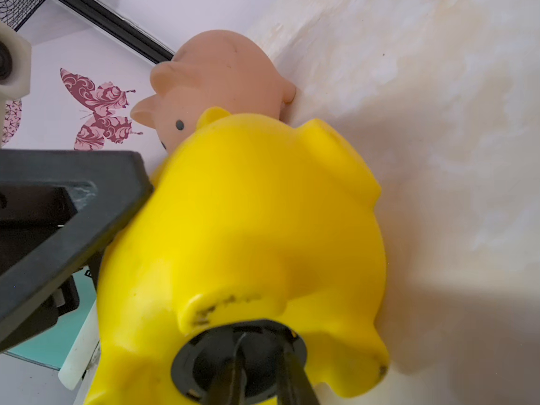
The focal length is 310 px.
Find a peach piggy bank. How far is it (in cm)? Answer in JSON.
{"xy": [221, 72], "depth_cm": 23.7}
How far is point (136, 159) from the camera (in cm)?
10.4
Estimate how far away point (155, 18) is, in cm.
67.1
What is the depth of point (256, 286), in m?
0.074
